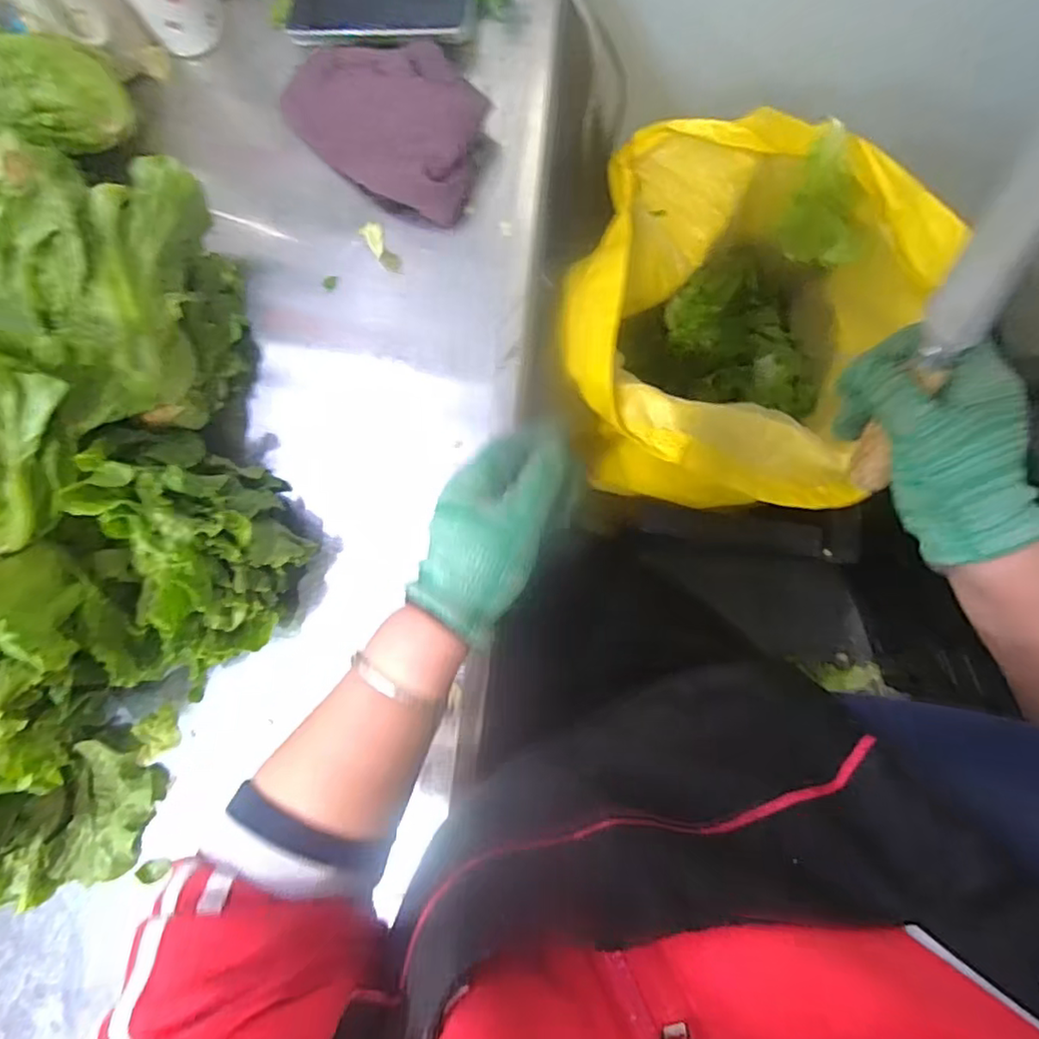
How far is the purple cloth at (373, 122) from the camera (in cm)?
49.9
